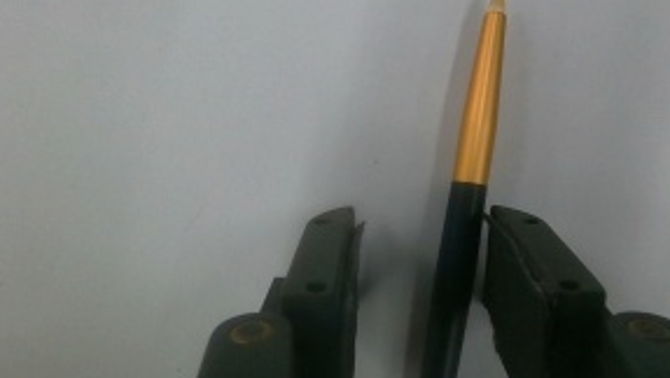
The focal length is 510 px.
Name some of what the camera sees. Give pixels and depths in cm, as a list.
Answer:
- thin brush [479, 113]: 9.5 cm

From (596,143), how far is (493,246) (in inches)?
1.55

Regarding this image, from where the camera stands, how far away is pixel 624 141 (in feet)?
0.348

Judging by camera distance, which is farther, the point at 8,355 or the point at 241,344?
the point at 8,355

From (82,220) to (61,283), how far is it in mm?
14

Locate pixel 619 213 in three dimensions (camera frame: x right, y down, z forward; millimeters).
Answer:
(62, 5, 106)

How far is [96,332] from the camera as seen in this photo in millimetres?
112

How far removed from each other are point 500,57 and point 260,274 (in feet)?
0.223

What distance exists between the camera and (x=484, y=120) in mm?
95

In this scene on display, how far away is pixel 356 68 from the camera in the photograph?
0.110 metres

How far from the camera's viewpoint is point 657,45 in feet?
0.349

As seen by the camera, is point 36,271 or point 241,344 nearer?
point 241,344

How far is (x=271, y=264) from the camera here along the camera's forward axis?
110 mm

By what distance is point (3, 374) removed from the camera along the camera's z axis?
11.2 cm

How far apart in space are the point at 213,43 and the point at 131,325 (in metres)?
0.063

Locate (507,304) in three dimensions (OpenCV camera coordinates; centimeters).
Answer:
(2.8, 1.9, 8.0)

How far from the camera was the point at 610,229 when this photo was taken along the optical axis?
0.106 metres

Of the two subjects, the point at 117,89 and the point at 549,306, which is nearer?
the point at 549,306
